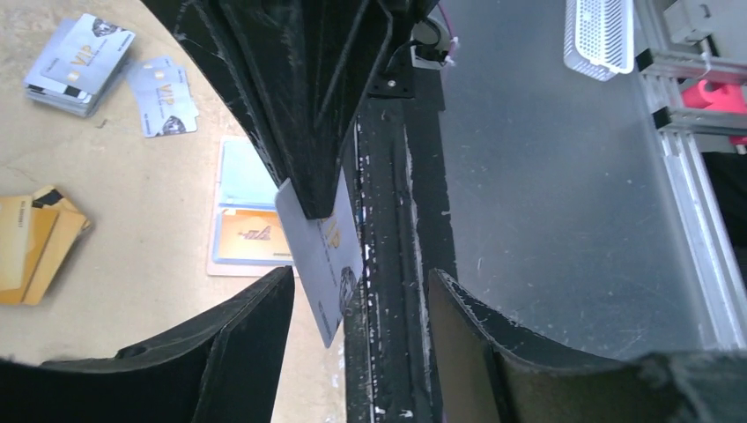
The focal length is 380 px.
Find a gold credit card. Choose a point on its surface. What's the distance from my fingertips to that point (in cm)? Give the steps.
Where the fingertips would meet: at (359, 277), depth ≈ 14.8 cm
Gold credit card: at (250, 242), depth ≈ 40.6 cm
Forward = object depth - fingertip depth = 40.6 - 14.8 = 25.8 cm
Right of the fingertips ≈ -13.0 cm
Down from the fingertips ≈ 0.6 cm
Total distance = √(forward² + right² + down²) = √(25.8² + (-13.0)² + 0.6²) = 28.9 cm
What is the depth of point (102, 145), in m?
0.394
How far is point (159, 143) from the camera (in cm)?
41.1
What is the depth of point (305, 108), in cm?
11.6
